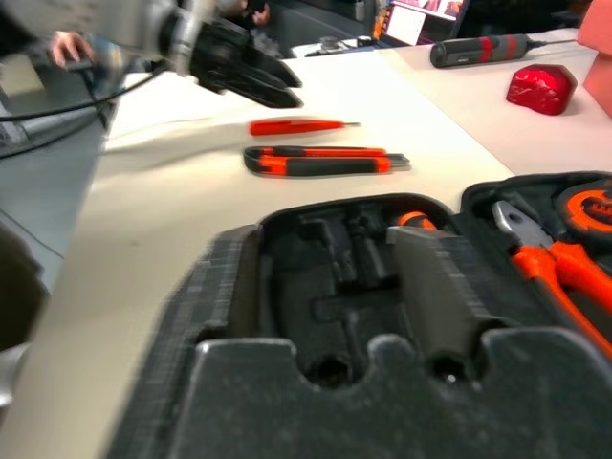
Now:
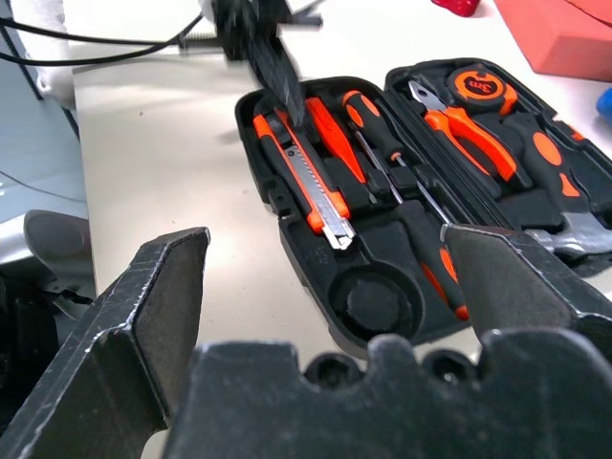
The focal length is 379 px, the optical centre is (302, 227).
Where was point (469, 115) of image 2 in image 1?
[591, 254]
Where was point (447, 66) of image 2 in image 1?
[555, 182]
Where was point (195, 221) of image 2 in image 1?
hidden
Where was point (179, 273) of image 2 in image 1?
on the gripper
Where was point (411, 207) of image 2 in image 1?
hidden
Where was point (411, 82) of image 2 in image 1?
[500, 203]
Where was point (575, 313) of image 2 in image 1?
out of view
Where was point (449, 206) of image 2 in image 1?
hidden
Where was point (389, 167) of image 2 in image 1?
hidden
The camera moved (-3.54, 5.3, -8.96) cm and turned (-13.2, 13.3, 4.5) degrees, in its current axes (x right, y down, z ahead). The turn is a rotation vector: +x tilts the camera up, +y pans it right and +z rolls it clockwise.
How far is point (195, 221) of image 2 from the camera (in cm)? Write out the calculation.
Same point in image 1: hidden, so can't triangulate
Estimated depth ≈ 27.4 cm
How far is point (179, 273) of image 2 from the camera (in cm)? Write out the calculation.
Same point in image 1: it moves with the camera, so can't triangulate
Estimated depth ≈ 7.6 cm
